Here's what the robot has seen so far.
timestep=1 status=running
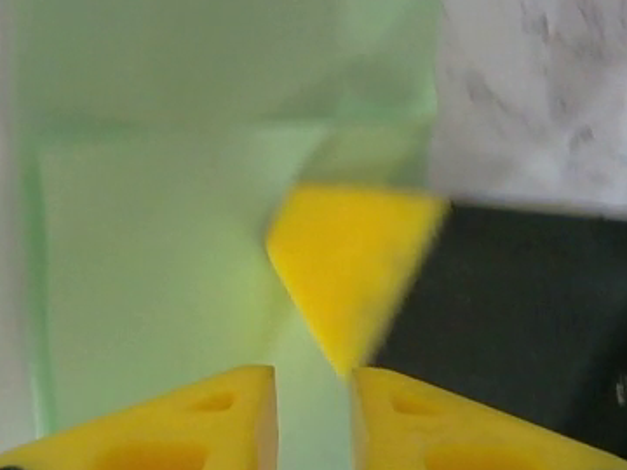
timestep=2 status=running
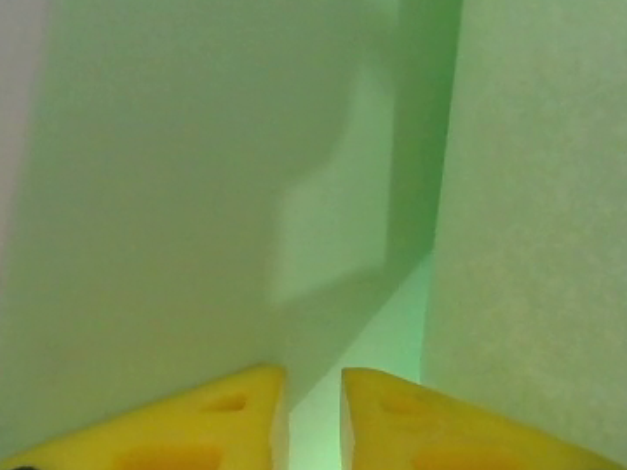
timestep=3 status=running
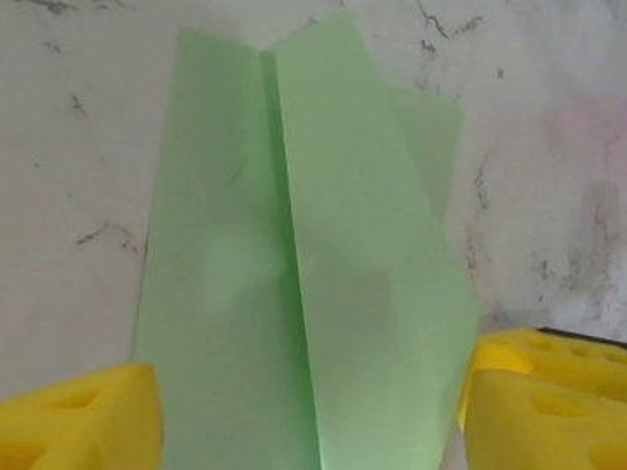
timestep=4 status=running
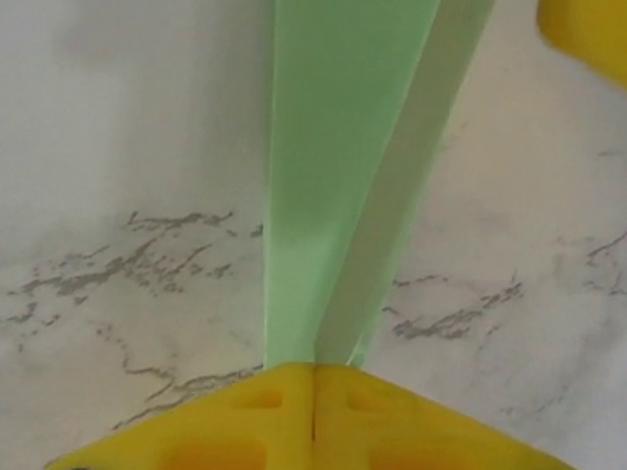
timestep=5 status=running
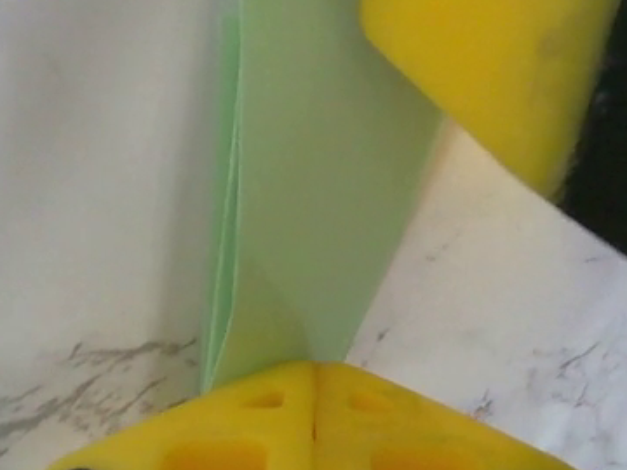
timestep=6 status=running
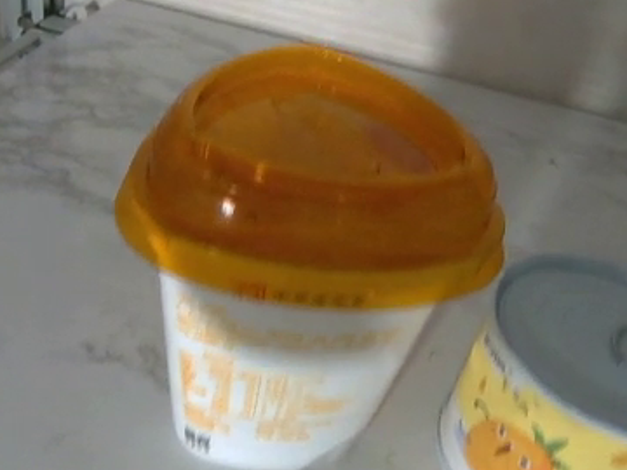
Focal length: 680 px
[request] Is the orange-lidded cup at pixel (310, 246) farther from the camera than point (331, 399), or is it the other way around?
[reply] Point (331, 399).
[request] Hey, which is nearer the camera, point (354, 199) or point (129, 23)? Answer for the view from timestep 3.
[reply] Point (129, 23).
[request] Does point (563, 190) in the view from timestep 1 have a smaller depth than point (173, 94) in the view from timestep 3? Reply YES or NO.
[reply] NO.
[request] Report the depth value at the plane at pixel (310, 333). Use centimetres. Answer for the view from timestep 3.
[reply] Approximately 16.5 cm.
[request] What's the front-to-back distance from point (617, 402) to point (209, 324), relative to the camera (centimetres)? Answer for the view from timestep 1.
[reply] Approximately 3.1 cm.
